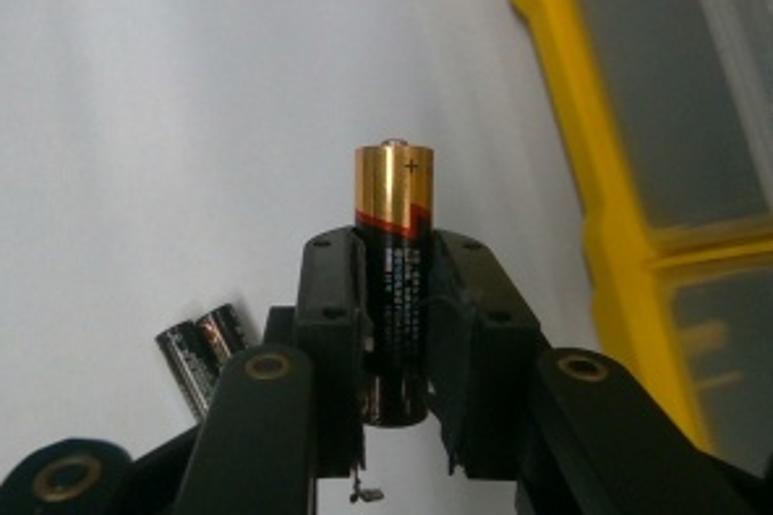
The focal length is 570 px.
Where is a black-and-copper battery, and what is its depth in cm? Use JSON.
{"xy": [395, 163], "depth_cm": 10.4}
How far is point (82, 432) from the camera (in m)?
0.20
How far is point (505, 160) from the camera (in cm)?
21.6
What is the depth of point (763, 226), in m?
0.14
